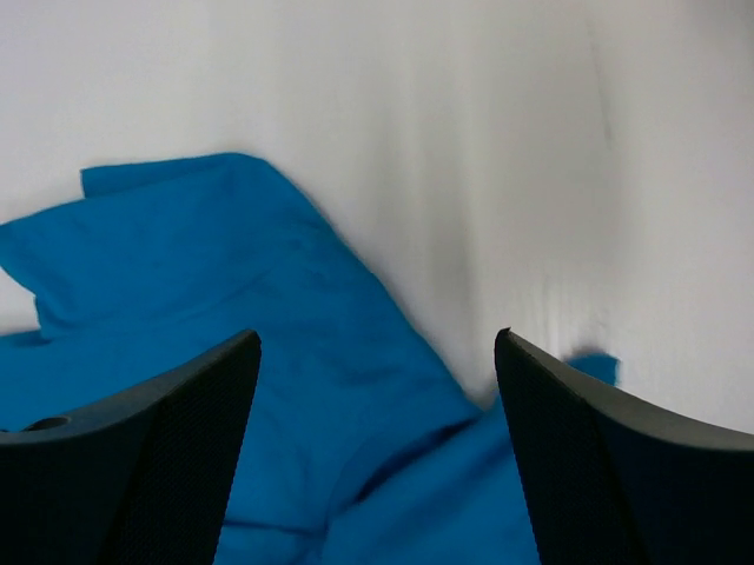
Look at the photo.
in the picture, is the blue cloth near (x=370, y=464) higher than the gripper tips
no

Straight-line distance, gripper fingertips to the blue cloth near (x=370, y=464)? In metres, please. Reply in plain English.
roughly 0.134 metres

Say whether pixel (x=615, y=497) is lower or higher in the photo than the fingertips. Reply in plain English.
In the photo, pixel (x=615, y=497) appears lower than the fingertips.

